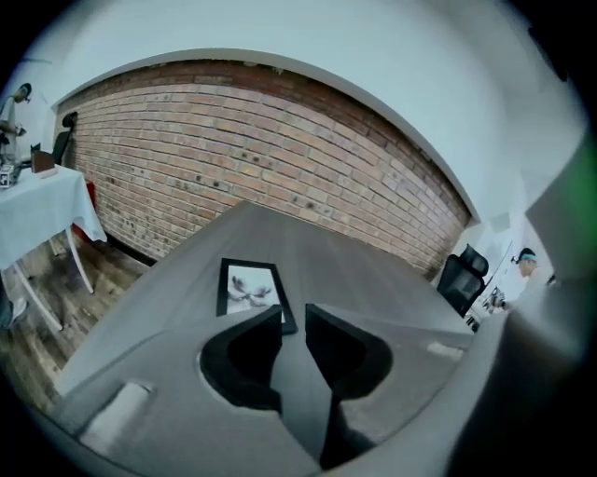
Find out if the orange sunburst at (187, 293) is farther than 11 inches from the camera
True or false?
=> I don't see any orange sunburst in this image.
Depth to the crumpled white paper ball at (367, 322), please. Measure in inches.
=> I'd need a view that shows the crumpled white paper ball, and this one doesn't.
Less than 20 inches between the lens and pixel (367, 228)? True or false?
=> False.
